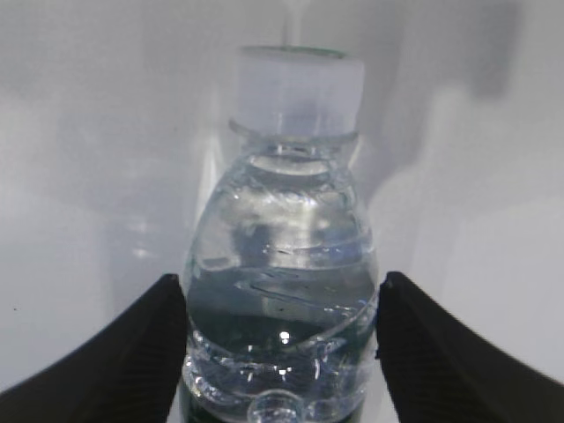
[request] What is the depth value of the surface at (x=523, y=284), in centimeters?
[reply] 16.5 centimeters.
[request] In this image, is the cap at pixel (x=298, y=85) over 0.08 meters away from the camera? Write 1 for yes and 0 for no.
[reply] 1
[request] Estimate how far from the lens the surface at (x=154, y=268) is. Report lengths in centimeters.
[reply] 16.4 centimeters.
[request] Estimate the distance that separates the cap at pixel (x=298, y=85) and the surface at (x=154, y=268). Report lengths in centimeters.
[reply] 8.8 centimeters.
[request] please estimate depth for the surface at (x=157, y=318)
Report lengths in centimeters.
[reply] 9.2 centimeters.
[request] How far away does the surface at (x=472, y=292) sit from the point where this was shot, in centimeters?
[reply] 16.7 centimeters.
